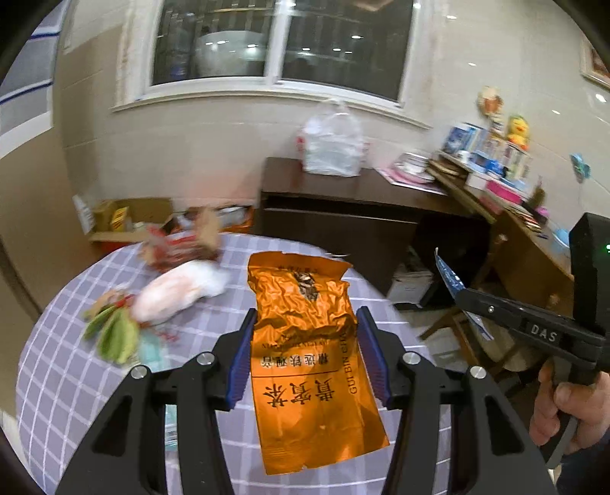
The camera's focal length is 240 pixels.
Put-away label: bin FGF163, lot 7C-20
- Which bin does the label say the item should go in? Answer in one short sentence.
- The item should go in bin FGF163.
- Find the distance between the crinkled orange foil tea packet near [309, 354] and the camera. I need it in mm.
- Depth: 103 millimetres.
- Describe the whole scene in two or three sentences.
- A gripper with two dark jaws holds an orange packet with Chinese writing over a table with a checked cover. Other packages lie on the table, and a hand holding a second black device is visible on the right. Behind them are a dark piece of furniture, a cluttered wooden desk and a window in a tiled wall.
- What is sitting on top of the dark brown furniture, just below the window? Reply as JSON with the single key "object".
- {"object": "white plastic bag"}
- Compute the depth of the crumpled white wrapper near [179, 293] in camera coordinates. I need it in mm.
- Close to 234 millimetres.
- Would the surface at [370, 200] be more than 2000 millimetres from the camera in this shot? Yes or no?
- No.
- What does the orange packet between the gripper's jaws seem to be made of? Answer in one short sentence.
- It seems to be made of shiny foil or foil-like plastic.
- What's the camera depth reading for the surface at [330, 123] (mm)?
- About 740 millimetres.
